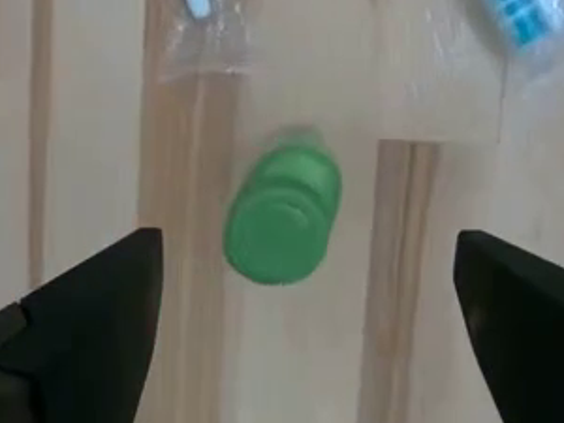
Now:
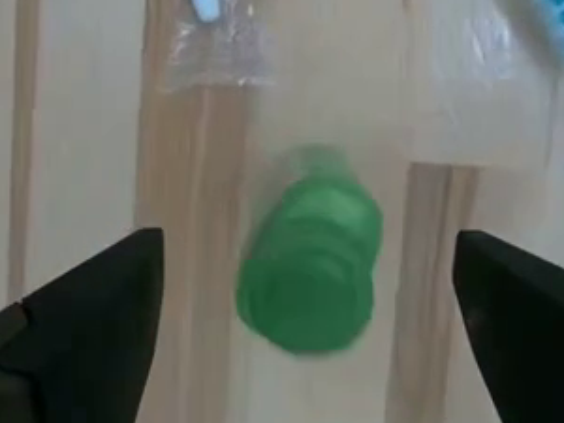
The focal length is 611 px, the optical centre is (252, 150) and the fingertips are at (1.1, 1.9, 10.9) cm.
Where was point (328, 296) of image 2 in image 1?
[297, 239]
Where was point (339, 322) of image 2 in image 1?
[303, 255]
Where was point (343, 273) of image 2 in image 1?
[308, 221]
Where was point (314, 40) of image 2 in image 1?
[293, 33]
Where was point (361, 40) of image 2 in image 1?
[335, 32]
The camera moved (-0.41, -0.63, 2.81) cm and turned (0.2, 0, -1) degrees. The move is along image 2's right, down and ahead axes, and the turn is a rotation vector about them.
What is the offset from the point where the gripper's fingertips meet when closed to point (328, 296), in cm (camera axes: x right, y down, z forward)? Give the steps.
In image 1: (297, 239)
Lens distortion: small
Corrected for the turn = (297, 239) rotated by (-0.2, 0, 1) degrees = (295, 242)
Parallax in y = 242 − 296 = -54 px
Pixels from centre = 242 − 150 = 92 px
Depth = (focal length × move down − pixels from centre × move ahead) / parallax = (611 × (-0.63) − 92 × 2.81) / (-54) = (-384.93 − 258.52) / (-54) = -643.45 / (-54) = 11.9 cm
Right of the camera = (x − centre x) × depth / focal length = (328 − 252) × 11.9 / 611 = 1.5 cm
Down from the camera = (y − centre y) × depth / focal length = (296 − 150) × 11.9 / 611 = 2.8 cm
From the fingertips = (right, down, depth) − fingertips = (1.5, 2.8, 11.9) − (1.1, 1.9, 10.9) = (0.4, 0.9, 1.0) cm
Is that point where the fingertips would close? maybe
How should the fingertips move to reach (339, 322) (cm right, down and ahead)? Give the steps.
In image 1: (303, 255)
Lens distortion: small
Corrected for the turn = (303, 255) rotated by (-0.2, 0, 1) degrees = (301, 258)
Parallax in y = 258 − 322 = -64 px
Pixels from centre = 258 − 150 = 108 px
Depth = (focal length × move down − pixels from centre × move ahead) / parallax = (611 × (-0.63) − 108 × 2.81) / (-64) = (-384.93 − 303.48) / (-64) = -688.41 / (-64) = 10.8 cm
Right of the camera = (x − centre x) × depth / focal length = (339 − 252) × 10.8 / 611 = 1.5 cm
Down from the camera = (y − centre y) × depth / focal length = (322 − 150) × 10.8 / 611 = 3.0 cm
From the fingertips = (right, down, depth) − fingertips = (1.5, 3.0, 10.8) − (1.1, 1.9, 10.9) = (0.4, 1.1, -0.1) cm
Is that point where the fingertips would close? maybe
